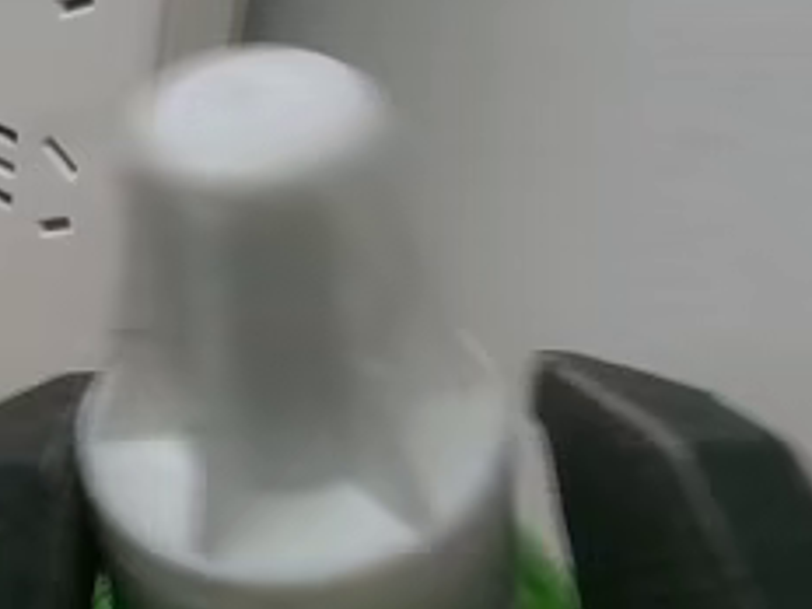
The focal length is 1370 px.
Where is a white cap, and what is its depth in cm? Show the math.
Pixel: (295, 432)
Edges: (85, 405), (516, 413)
Size in pixels = sqrt((516 - 85)^2 + (413 - 405)^2) = 431 px
True size: about 2.6 cm
Distance = focal length * true size / size in pixels = 1370 * 2.6 / 431 = 8.3 cm
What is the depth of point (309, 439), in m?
0.079
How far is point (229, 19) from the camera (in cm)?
22.0
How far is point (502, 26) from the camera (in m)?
0.220
